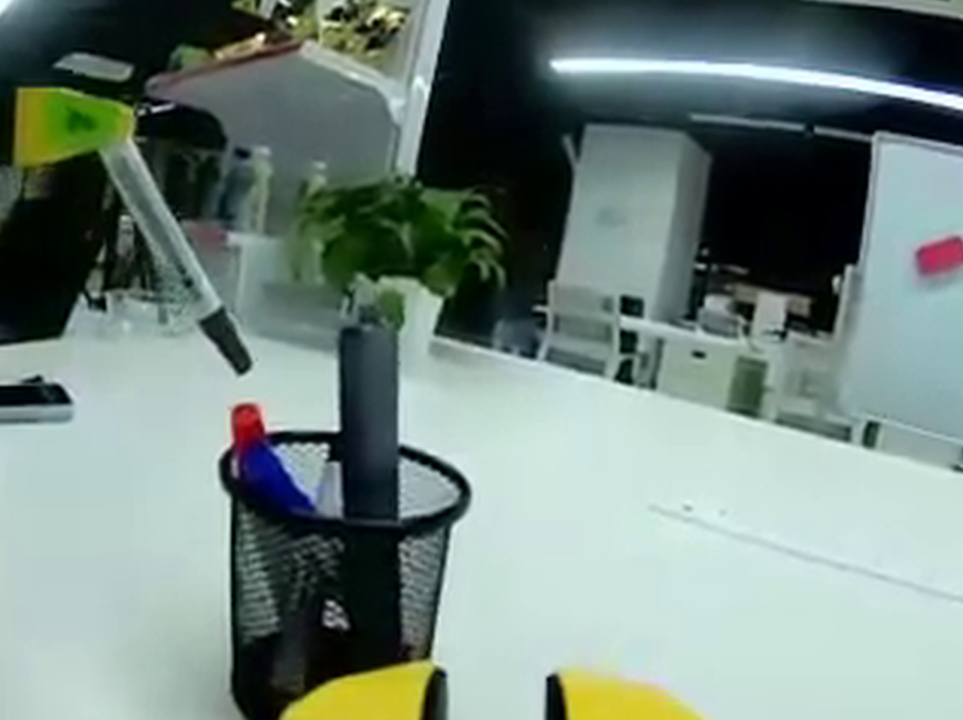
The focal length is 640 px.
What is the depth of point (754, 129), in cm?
520.8
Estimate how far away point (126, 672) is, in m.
0.202
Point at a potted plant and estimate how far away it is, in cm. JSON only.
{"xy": [396, 241], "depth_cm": 94.6}
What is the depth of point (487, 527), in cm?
43.8
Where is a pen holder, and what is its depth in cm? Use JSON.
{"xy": [335, 596], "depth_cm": 18.4}
